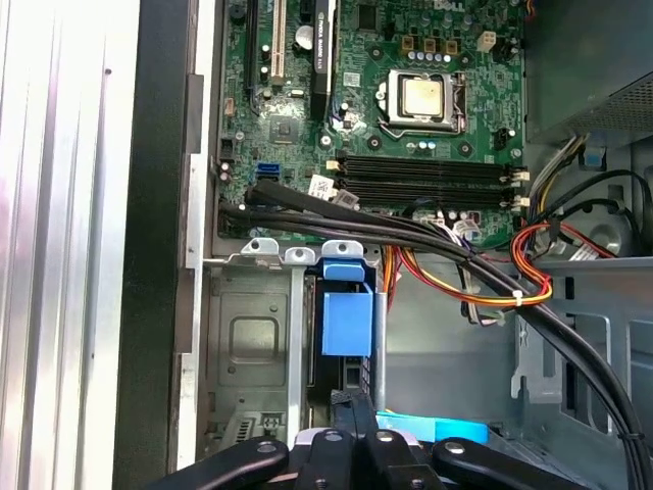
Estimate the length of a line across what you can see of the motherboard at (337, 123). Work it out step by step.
True size ≈ 24.5 cm
Opposite edges: (220, 123), (521, 123)
Size in pixels = 521 - 220 = 301 px
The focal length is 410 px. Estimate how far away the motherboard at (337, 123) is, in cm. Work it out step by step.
Depth = focal length · true size / size in pixels = 410 · 24.5 / 301 = 33.4 cm
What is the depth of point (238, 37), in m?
0.313
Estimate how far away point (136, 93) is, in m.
0.148
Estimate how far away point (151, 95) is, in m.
0.148
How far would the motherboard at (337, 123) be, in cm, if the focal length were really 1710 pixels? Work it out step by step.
Depth = focal length · true size / size in pixels = 1710 · 24.5 / 301 = 139.2 cm
